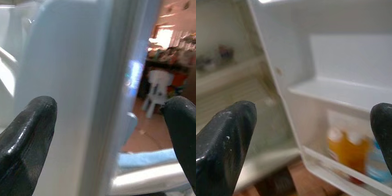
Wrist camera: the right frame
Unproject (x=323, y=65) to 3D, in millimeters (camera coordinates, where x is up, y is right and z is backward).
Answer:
(72, 68, -411)

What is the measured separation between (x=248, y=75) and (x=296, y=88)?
1.538ft

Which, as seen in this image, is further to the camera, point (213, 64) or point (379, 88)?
point (213, 64)

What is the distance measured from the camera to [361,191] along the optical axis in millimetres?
464

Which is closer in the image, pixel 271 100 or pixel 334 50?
pixel 334 50

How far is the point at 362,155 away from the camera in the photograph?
437 millimetres

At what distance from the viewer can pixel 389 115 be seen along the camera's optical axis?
8.0cm

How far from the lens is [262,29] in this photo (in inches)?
13.82

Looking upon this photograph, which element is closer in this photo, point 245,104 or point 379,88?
point 245,104

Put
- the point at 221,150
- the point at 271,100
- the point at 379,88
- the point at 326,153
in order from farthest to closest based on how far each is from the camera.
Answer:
the point at 271,100 > the point at 326,153 > the point at 379,88 > the point at 221,150

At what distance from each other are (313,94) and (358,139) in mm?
162

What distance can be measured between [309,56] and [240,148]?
0.360 metres

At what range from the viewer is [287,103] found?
43.9 cm

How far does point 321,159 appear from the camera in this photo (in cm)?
50.3

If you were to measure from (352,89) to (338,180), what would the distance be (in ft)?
0.941

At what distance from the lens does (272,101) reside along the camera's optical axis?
0.641m

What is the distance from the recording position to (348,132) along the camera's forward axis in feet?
1.484

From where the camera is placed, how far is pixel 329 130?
519 millimetres

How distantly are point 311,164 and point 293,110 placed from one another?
209mm

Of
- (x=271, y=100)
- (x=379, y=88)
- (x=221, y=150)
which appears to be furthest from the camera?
(x=271, y=100)

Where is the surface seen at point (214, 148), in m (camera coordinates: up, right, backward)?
(-0.016, -0.026, -0.060)

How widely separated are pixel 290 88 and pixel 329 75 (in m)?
0.092

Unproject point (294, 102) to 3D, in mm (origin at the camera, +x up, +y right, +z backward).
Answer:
(-12, 1, -444)
